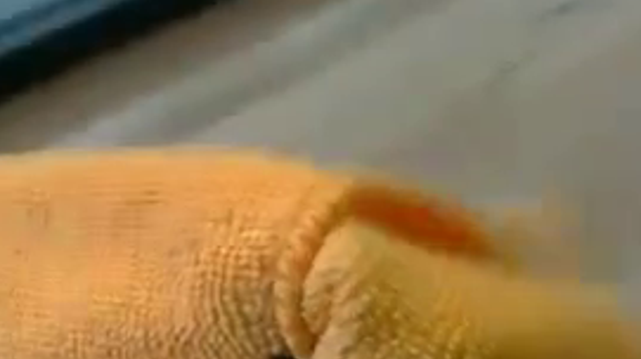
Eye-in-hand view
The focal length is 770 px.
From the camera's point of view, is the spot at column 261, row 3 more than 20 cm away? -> Yep
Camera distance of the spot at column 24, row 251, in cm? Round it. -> 13 cm or so.
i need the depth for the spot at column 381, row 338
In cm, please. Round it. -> It's about 9 cm away.
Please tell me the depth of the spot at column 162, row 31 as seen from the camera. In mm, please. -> That's 348 mm.
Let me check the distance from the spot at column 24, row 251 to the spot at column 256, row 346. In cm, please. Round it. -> Roughly 5 cm.
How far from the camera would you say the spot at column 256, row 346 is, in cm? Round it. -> Around 10 cm.
